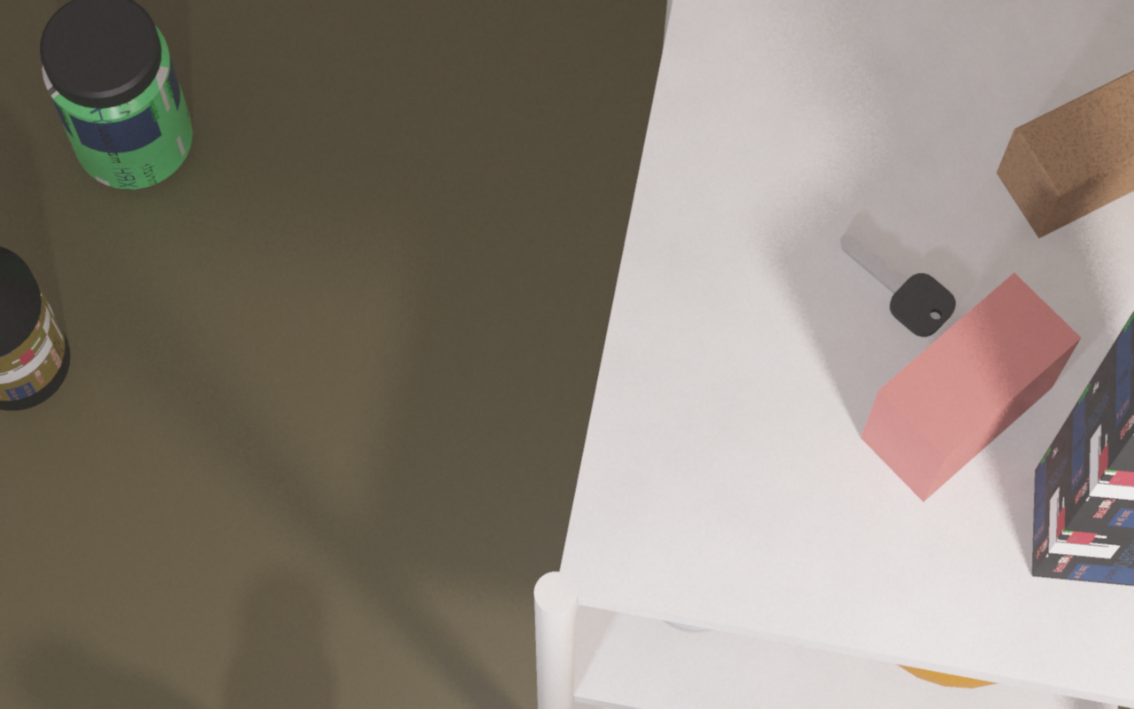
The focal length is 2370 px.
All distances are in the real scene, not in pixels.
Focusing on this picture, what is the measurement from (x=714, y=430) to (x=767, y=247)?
0.071 meters

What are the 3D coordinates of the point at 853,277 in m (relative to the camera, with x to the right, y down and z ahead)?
(0.101, -0.027, 0.838)

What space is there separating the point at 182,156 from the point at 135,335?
0.311 feet

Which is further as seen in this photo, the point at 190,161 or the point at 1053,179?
the point at 190,161

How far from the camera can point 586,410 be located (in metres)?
1.155

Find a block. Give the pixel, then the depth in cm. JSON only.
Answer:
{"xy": [968, 386], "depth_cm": 77.2}

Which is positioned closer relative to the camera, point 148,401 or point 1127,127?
point 1127,127

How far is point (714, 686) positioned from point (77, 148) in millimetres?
439

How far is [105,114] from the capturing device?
111.5 cm

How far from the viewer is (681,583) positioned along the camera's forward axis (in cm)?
79.9

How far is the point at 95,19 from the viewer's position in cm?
111.2

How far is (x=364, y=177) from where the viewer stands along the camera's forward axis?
3.931 feet

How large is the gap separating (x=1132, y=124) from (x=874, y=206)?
3.69 inches

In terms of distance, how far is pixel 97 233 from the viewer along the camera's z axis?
3.893 feet

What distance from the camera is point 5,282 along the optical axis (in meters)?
1.070

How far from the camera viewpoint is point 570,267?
1.182 m

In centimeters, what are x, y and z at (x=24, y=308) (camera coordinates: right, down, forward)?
(-24.7, -2.1, 107.9)

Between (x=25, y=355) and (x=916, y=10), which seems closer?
(x=916, y=10)

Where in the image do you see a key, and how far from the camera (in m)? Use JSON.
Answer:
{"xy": [906, 292], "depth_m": 0.833}
